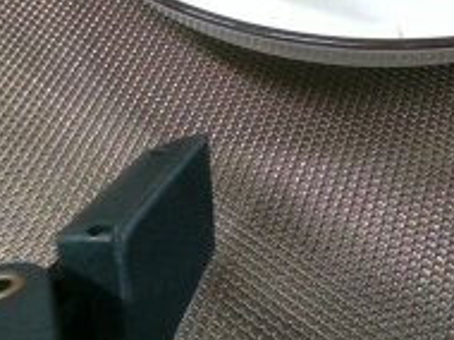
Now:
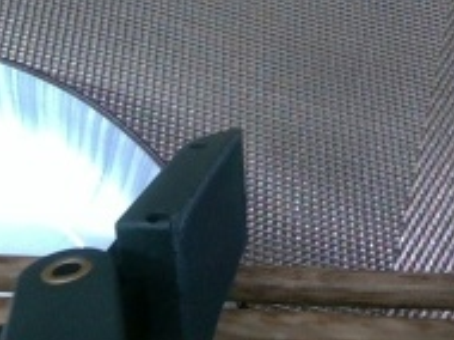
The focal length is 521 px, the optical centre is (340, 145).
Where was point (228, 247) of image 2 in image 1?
on the gripper
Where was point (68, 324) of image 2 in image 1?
on the gripper
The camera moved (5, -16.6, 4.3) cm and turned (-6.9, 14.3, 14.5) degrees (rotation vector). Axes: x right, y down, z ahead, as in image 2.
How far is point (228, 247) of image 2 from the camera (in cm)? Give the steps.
Match in image 1: it moves with the camera, so can't triangulate
Depth by eye ≈ 8.9 cm
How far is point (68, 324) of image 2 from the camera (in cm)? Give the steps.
Match in image 1: it moves with the camera, so can't triangulate
Depth by eye ≈ 5.7 cm
